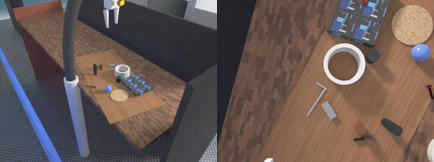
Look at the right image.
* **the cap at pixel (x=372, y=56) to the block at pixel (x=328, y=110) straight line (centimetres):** 17
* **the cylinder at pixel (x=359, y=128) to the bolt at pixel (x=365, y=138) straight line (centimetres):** 5
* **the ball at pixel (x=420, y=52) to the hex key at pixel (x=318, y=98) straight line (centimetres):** 26
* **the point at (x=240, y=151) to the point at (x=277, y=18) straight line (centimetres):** 36
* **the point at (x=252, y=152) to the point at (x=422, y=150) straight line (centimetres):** 43
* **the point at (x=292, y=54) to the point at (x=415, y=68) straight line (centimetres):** 31
